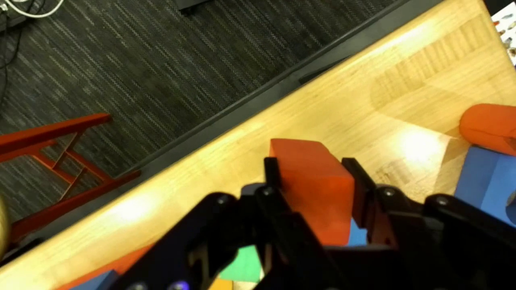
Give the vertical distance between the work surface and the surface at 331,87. Approx. 0.0 cm.
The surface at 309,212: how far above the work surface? Approx. 14.4 cm.
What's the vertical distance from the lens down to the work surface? Approx. 27.8 cm.
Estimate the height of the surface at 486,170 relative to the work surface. Approx. 2.8 cm.
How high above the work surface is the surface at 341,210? Approx. 14.3 cm.
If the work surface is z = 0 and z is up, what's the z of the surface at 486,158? Approx. 2.3 cm.
